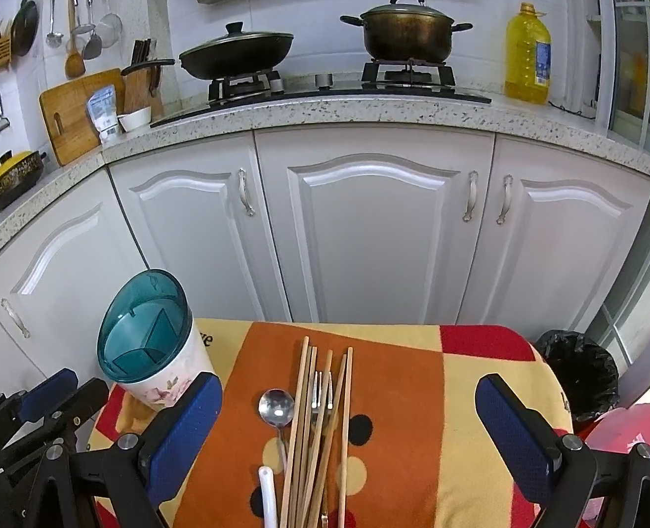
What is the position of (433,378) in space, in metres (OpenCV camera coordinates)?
(0.126, 0.133, 0.320)

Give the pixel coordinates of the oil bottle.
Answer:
(528, 56)

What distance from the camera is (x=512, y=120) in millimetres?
395

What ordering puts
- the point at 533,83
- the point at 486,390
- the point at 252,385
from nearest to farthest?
1. the point at 486,390
2. the point at 252,385
3. the point at 533,83

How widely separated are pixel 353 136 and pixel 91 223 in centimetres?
66.0

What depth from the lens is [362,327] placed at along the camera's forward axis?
39.8 cm

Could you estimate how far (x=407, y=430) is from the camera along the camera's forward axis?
274 mm

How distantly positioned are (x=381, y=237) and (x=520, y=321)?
0.459m

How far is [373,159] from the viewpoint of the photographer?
529 mm

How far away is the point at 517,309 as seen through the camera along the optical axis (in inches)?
26.02

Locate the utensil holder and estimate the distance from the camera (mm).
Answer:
[153,335], 312 mm

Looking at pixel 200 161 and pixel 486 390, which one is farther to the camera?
pixel 200 161

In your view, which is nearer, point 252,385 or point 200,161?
point 252,385

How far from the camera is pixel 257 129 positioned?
20.87 inches

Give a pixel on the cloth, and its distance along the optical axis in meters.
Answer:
(466, 442), 0.251 meters

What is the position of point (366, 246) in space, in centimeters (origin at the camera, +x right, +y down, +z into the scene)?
(8.9, -3.8, 64.6)

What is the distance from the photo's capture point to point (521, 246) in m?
0.557

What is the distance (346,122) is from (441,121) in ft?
0.525

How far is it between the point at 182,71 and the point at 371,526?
1.422 meters

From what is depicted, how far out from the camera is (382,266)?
26.37 inches
